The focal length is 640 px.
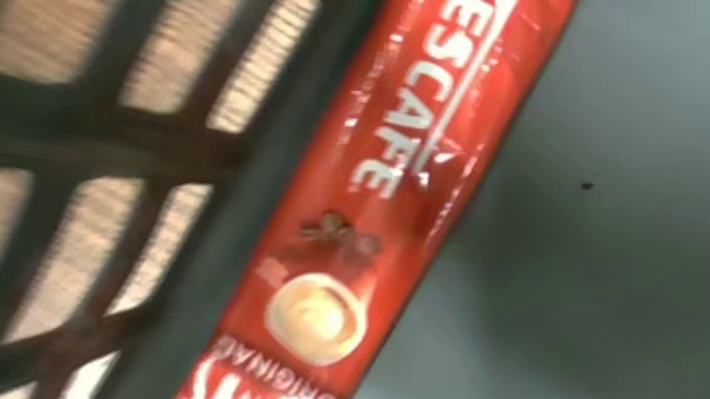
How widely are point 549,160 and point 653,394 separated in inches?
1.91

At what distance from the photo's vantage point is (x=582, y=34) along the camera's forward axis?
119 millimetres

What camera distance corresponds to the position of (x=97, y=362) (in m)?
0.109

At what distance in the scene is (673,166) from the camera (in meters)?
0.118

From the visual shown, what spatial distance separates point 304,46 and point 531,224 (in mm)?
53

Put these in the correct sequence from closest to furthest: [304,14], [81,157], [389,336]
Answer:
[81,157], [304,14], [389,336]

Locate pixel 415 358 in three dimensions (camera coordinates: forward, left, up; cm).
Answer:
(12.7, -1.2, -3.2)

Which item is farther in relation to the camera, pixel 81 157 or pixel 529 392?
pixel 529 392

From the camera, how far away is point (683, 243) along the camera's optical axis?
0.119 meters

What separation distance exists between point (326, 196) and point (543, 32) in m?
0.047

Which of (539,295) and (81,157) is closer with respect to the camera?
(81,157)

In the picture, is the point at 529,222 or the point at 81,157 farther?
the point at 529,222

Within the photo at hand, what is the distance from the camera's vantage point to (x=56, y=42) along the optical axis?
62mm

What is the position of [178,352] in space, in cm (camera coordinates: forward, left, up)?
(12.6, 3.6, -3.1)

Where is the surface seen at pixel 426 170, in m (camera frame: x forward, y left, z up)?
(0.116, -0.013, 0.005)

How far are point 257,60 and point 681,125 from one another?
76mm

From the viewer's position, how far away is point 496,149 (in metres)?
0.119

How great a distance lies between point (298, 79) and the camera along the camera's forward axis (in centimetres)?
11.7

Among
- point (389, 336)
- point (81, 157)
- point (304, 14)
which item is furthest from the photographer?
point (389, 336)

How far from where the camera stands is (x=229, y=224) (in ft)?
0.400

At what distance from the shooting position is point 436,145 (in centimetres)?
11.5

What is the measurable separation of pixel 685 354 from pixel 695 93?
0.048 meters
